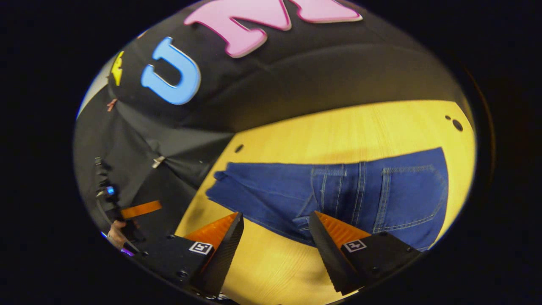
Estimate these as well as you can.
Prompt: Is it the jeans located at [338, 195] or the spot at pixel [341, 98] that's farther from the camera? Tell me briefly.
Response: The spot at pixel [341, 98] is the farther one.

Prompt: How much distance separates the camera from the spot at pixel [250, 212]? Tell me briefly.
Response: It's 0.326 m away.

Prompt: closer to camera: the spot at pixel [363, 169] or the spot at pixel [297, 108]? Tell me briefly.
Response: The spot at pixel [363, 169] is the nearer one.

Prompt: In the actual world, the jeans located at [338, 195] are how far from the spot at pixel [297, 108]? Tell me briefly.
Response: Around 0.323 m, point to point.

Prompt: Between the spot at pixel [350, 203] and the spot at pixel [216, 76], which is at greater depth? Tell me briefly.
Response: The more distant is the spot at pixel [216, 76].

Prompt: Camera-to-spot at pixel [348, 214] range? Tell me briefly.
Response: Depth: 0.171 m.

